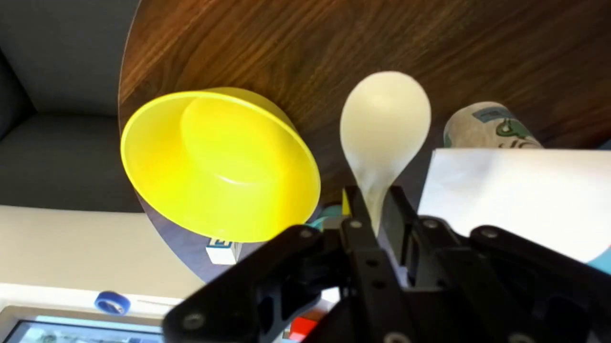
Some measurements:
1. The paper towel at (516, 200) — depth? (in cm) Number only.
22
2. Give me the depth of the cup at (487, 128). (in cm) Number only.
27
3. I'm checking: the pale spoon at (386, 118) further than 30 centimeters from the camera? (Y/N)
N
4. Depth to point (182, 46), please. (in cm) Number only.
30
5. Depth reading at point (590, 191)? (in cm) Number only.
21
6. I need the actual distance from the paper towel at (516, 200) to the cup at (487, 128), not the on-screen one. (in cm) Number only.
7
7. If I'm looking through this camera, how far away is point (118, 161)? (in cm) Number only.
110
